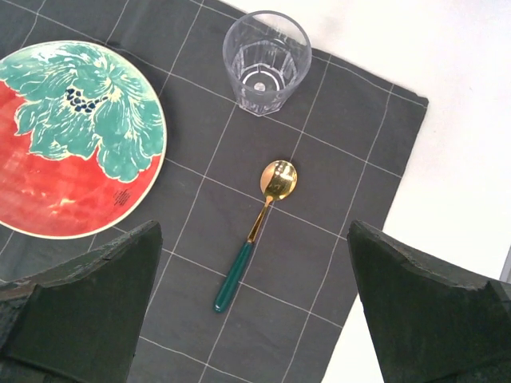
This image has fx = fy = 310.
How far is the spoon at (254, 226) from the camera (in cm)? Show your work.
True span ≈ 18.4 cm
Edge pixels: (214, 308), (287, 162)
Apparent span = √((287 - 214)² + (308 - 162)²) = 163 px
Distance = focal length × true span / apparent span = 310 × 18.4 / 163 = 35.0 cm
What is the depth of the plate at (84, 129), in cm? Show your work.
True span ≈ 21.4 cm
Edge pixels: (83, 41), (83, 235)
Apparent span = 235 - 41 = 194 px
Distance = focal length × true span / apparent span = 310 × 21.4 / 194 = 34.2 cm
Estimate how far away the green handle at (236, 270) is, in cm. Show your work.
True span ≈ 8.5 cm
Edge pixels: (217, 311), (251, 242)
Apparent span = √((251 - 217)² + (311 - 242)²) = 77 px
Distance = focal length × true span / apparent span = 310 × 8.5 / 77 = 34.2 cm
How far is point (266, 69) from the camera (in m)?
0.374
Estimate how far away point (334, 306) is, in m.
0.362
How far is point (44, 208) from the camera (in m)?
0.335
